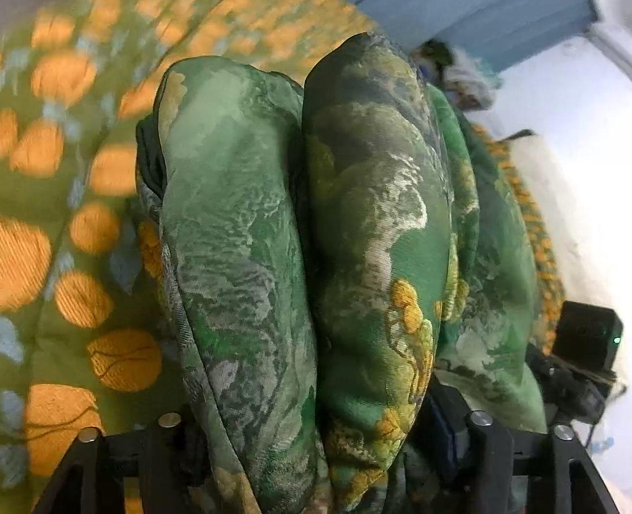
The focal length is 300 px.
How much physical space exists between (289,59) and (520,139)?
185.6cm

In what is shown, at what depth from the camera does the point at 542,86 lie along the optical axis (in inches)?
61.52

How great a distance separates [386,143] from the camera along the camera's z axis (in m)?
0.07

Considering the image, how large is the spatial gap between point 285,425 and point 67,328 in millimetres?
108

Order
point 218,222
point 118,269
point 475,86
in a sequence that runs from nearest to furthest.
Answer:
point 218,222 → point 118,269 → point 475,86

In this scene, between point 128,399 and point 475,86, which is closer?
point 128,399

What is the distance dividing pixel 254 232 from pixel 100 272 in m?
0.10

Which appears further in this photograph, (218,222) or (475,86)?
(475,86)

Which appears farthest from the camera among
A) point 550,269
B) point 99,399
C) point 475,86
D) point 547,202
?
point 475,86

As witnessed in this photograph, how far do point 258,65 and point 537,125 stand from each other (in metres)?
2.23

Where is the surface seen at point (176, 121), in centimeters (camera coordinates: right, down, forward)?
(-3.5, -3.5, 6.5)

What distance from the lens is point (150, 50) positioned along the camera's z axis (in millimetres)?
180

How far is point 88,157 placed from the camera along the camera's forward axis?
0.12 meters

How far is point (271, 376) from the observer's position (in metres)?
0.06

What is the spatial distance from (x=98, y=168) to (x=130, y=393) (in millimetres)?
117

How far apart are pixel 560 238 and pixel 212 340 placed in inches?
67.12

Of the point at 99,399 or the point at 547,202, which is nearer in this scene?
the point at 99,399

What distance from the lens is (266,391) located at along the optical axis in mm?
58

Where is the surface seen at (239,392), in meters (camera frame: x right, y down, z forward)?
(-0.016, 0.028, 0.057)

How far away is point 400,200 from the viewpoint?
65 millimetres

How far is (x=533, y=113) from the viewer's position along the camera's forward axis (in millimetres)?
1609

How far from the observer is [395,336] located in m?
0.06

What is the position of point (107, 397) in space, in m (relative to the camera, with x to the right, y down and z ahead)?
(-0.091, 0.058, 0.097)
